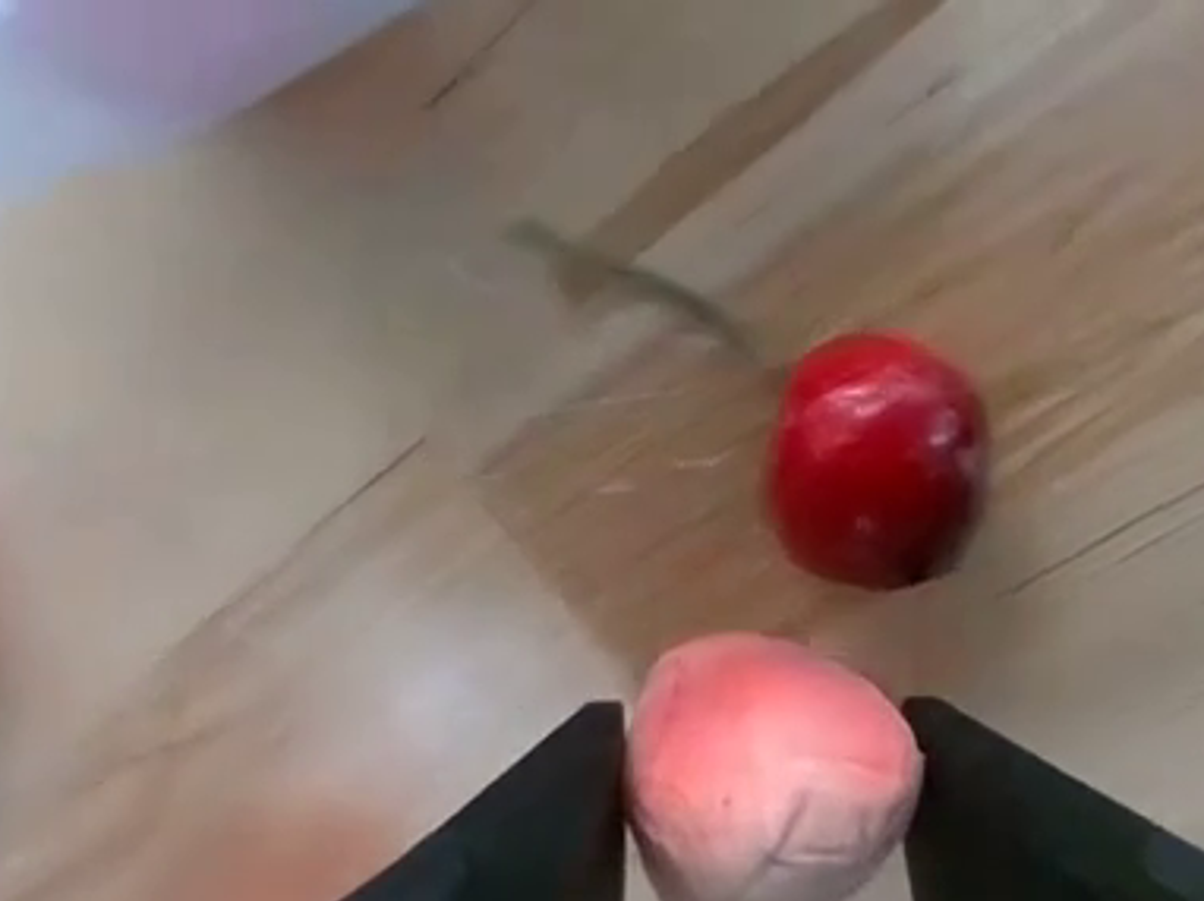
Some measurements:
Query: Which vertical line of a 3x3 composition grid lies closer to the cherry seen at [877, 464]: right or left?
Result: right
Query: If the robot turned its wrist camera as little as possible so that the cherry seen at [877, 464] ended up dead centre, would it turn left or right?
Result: right
